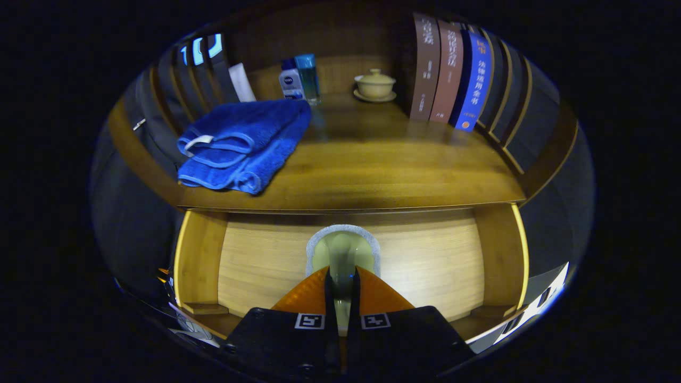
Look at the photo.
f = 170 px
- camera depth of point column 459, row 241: 25 cm
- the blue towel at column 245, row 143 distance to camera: 17 cm
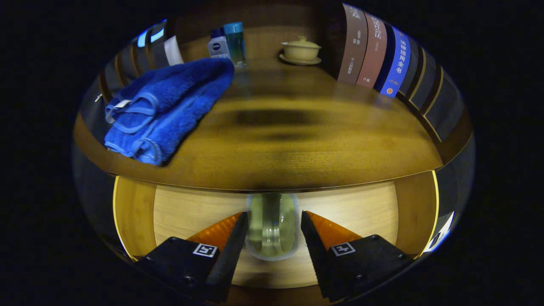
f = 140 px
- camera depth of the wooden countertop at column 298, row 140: 12 cm
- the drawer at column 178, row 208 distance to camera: 19 cm
